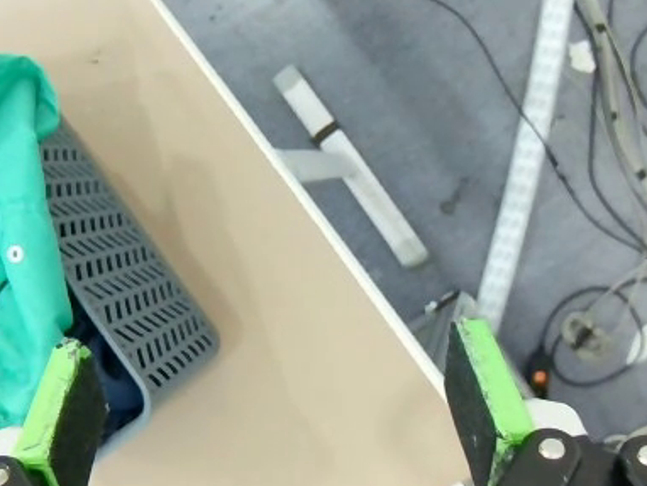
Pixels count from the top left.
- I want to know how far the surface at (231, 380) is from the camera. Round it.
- About 49 centimeters.
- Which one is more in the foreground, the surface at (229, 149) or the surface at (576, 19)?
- The surface at (229, 149).
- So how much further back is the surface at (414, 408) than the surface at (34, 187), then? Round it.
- About 10 centimeters.
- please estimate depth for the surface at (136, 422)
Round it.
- About 37 centimeters.
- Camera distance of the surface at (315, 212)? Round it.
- About 46 centimeters.
